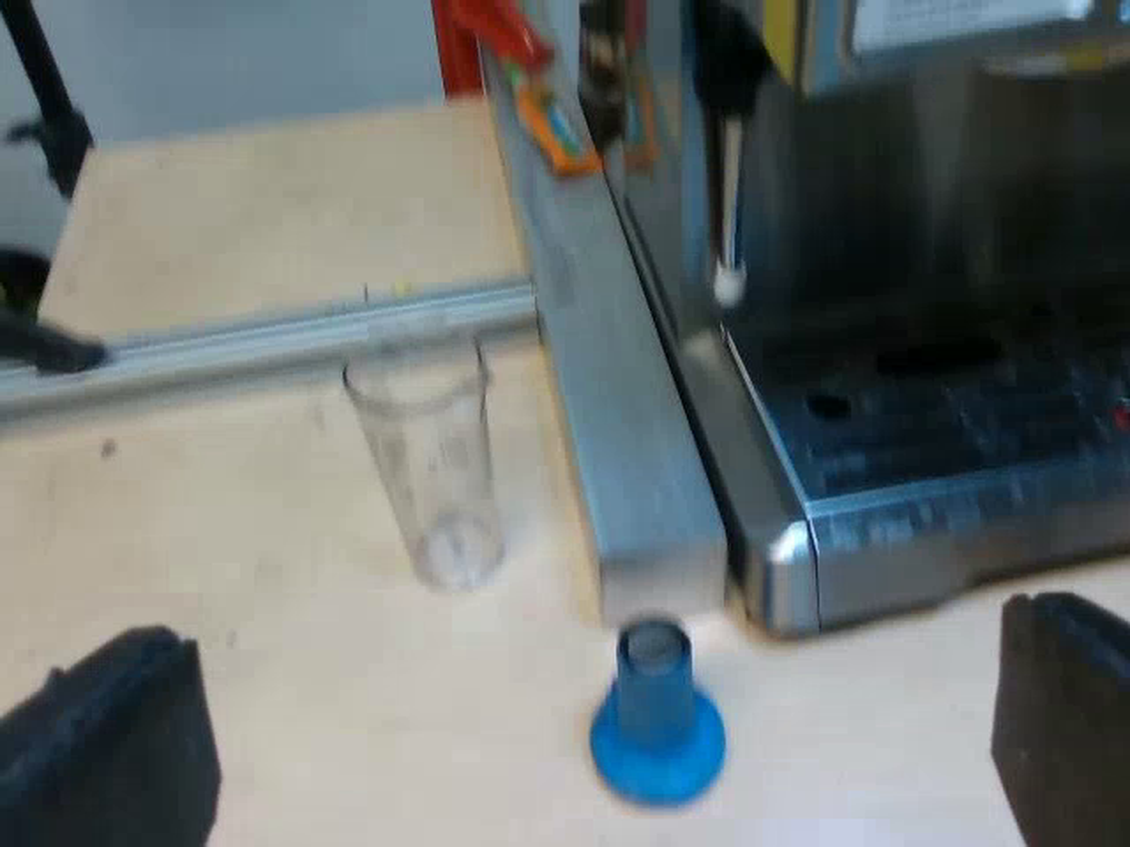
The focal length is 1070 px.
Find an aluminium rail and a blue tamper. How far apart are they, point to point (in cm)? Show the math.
Aluminium rail: pixel (265, 336), depth: about 55.8 cm
Blue tamper: pixel (655, 722), depth: about 37.8 cm
Offset in the image plane: about 24.5 cm
Depth offset = 55.8 - 37.8 = 18.0 cm
Distance = sqrt(offset in the image plane^2 + depth offset^2) = sqrt(24.5^2 + 18.0^2) = 30.4 cm
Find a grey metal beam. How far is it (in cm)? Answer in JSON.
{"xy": [610, 353], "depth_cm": 49.0}
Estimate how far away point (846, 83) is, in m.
0.287
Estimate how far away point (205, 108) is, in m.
1.180
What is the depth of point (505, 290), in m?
0.567
